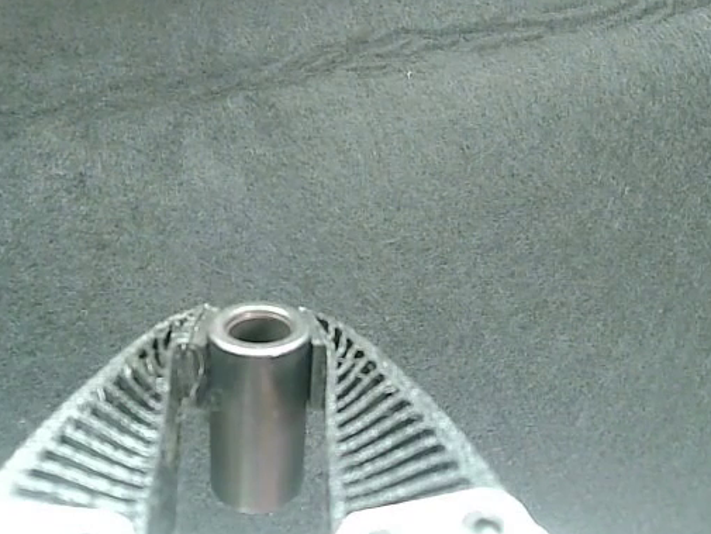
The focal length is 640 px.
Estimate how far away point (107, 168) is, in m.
0.227
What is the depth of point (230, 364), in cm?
11.5
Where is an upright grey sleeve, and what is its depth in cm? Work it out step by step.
Location: (258, 421)
Opposite edges: (244, 512), (261, 303)
Span in the image = sqrt((261 - 244)**2 + (512 - 303)**2) = 210 px
Physical span ~ 4.3 cm
Depth = focal length * physical span / span in the image = 640 * 4.3 / 210 = 13.1 cm
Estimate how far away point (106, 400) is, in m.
0.100
